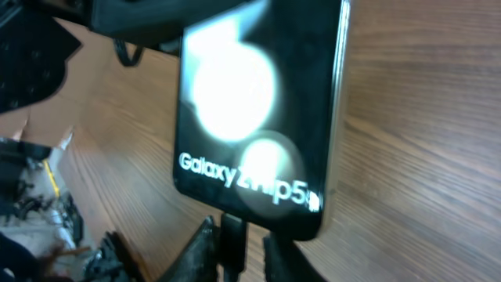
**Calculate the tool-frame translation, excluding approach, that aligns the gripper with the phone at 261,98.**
0.4 cm to the right; 4.9 cm up

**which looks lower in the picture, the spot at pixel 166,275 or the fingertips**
the spot at pixel 166,275

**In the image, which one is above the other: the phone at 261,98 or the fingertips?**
the phone at 261,98

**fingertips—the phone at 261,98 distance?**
5.0 cm

